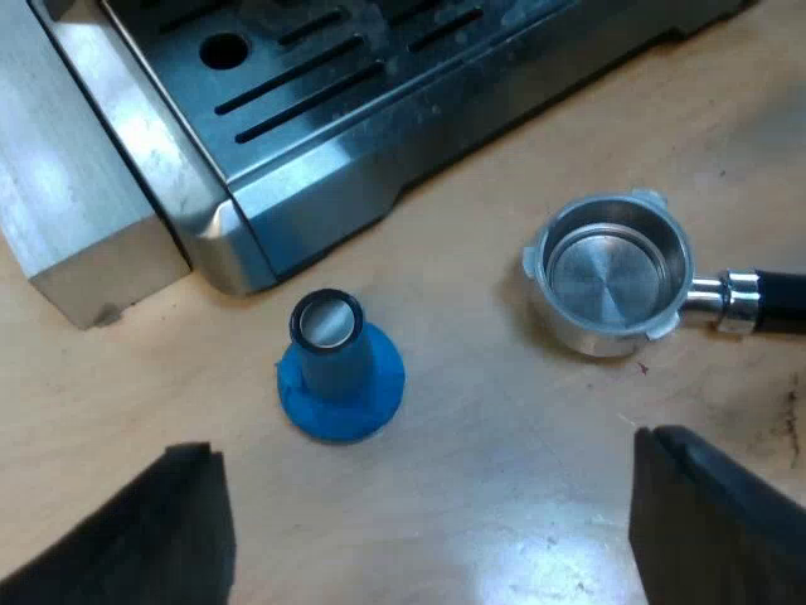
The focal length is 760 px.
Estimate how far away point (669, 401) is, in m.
0.313
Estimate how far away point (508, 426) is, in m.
0.308
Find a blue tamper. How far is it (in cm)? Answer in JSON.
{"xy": [340, 371], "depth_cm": 26.0}
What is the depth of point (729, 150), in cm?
35.8
